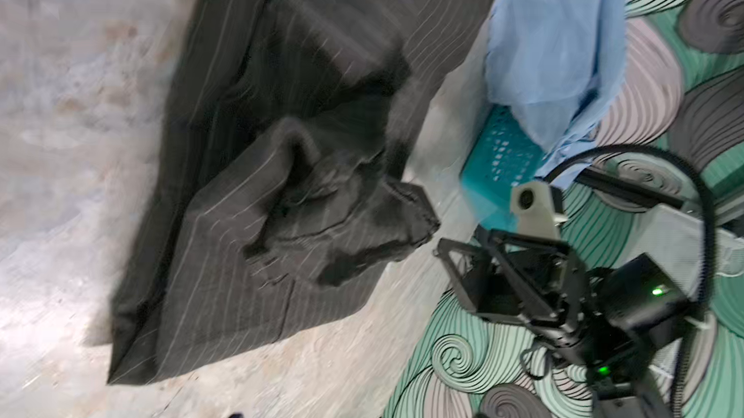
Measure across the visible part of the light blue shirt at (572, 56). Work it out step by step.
Real span ≈ 16.3 cm
Edges: (486, 52), (626, 60)
Apparent span = √((626 - 486)² + (60 - 52)²) = 140 px
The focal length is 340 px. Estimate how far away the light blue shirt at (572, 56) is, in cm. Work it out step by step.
Distance from the camera = focal length × real span / apparent span = 340 × 16.3 / 140 = 39.6 cm
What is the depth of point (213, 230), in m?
0.168
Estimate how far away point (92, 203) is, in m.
0.157
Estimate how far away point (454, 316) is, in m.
0.871
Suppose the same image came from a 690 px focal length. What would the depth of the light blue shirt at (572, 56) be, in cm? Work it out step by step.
Distance from the camera = focal length × real span / apparent span = 690 × 16.3 / 140 = 80.3 cm
